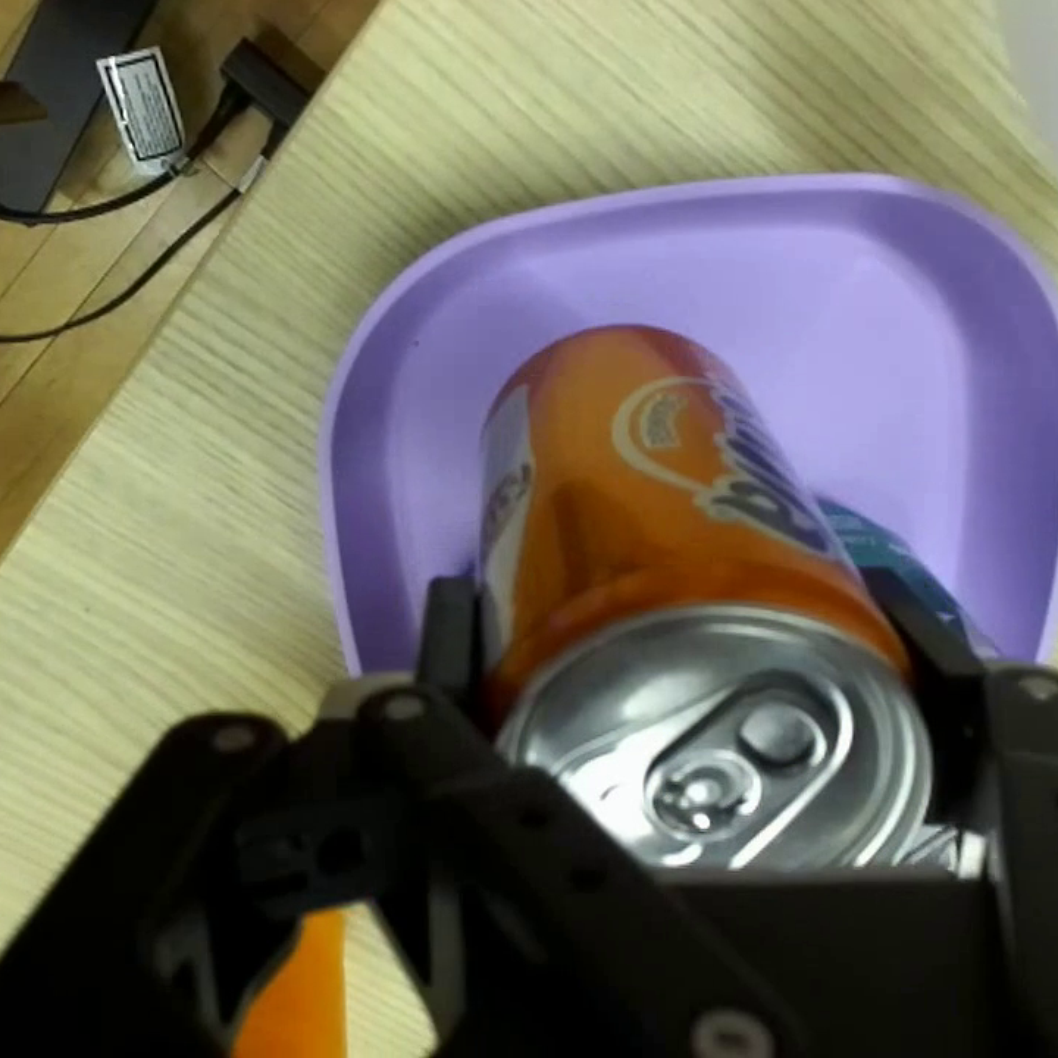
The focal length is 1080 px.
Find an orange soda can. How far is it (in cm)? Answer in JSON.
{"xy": [692, 651], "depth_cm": 12.3}
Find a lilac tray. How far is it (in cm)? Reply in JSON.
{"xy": [861, 291], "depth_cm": 26.8}
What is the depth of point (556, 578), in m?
0.135
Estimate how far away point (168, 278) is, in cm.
101.7
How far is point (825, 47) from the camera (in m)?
0.247
